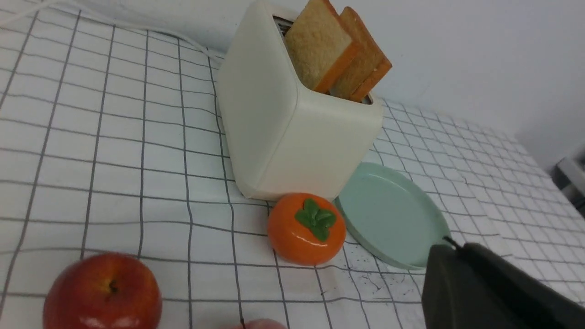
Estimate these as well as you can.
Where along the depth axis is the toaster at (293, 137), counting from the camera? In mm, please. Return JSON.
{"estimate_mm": 418}
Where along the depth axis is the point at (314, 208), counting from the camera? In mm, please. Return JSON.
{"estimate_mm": 452}
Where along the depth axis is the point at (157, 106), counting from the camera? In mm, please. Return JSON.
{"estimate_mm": 540}
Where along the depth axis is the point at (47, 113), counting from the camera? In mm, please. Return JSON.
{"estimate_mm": 452}
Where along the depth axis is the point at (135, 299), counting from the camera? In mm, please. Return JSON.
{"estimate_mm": 291}
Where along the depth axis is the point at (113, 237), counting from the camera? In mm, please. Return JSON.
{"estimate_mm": 387}
